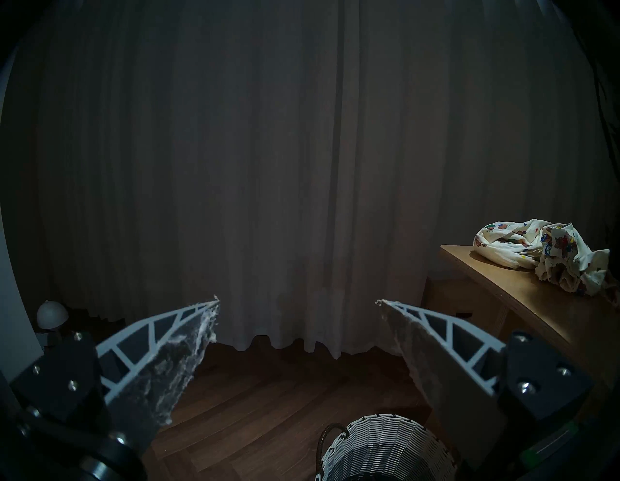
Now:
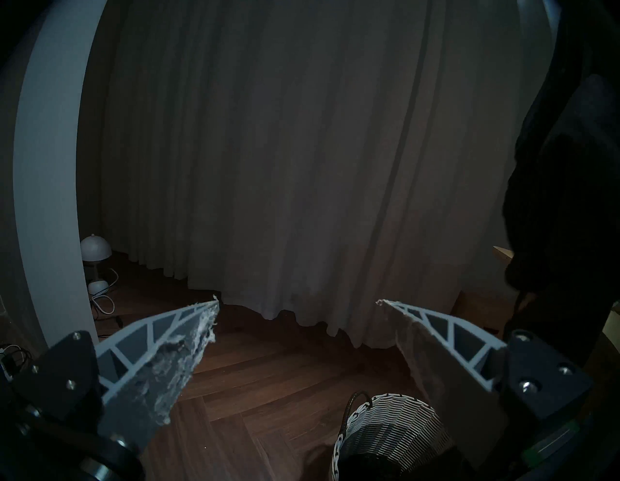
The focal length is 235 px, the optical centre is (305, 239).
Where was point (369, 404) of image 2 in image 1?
[345, 434]
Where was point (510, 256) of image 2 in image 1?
[459, 257]
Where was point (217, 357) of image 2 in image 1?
[193, 404]
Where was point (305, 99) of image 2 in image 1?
[227, 117]
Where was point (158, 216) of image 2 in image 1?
[105, 267]
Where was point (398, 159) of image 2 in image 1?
[335, 162]
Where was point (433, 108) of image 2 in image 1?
[361, 103]
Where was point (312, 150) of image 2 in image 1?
[247, 168]
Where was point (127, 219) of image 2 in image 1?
[77, 274]
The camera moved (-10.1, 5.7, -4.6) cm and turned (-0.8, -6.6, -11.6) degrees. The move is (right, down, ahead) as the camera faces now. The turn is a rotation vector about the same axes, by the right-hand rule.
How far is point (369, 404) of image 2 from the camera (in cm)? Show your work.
In image 1: (345, 434)
Lens distortion: too large to triangulate
Estimated depth ≈ 53.2 cm
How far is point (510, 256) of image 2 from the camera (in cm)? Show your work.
In image 1: (459, 257)
Lens distortion: too large to triangulate
Estimated depth ≈ 44.2 cm
